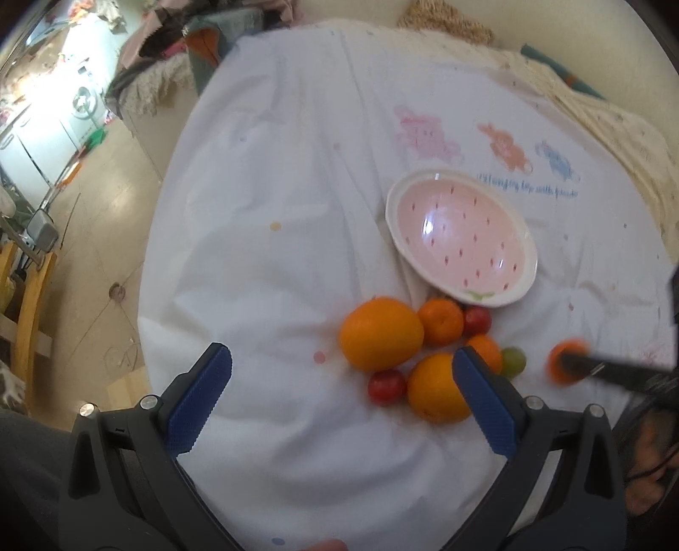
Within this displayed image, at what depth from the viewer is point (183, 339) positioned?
0.190 metres

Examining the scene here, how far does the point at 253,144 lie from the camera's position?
12.02 inches

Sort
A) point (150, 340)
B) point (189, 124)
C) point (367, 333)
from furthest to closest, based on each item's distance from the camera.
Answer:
point (189, 124), point (150, 340), point (367, 333)

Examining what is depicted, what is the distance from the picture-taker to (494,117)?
0.431 m

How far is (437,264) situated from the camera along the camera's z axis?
0.868ft

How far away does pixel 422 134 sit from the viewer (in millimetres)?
374

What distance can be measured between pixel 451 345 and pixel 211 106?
44.2cm

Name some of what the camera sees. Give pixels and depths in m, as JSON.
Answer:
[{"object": "green fruit", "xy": [514, 361], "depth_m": 0.191}, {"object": "white sheet", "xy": [276, 276], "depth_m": 0.220}, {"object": "pink strawberry bowl", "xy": [463, 237], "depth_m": 0.288}]

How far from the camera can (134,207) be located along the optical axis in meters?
0.908

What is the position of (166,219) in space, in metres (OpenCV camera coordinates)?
(-0.204, -0.062, 0.254)

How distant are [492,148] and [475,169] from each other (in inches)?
3.73

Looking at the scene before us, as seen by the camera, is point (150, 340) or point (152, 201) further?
point (152, 201)

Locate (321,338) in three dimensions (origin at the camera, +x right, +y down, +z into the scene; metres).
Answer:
(-0.016, 0.053, 0.204)

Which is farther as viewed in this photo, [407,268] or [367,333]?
[407,268]

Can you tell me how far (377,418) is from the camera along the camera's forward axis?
178 millimetres

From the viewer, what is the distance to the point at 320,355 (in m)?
0.198

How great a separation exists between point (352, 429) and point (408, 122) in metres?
0.445

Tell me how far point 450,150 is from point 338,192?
222mm
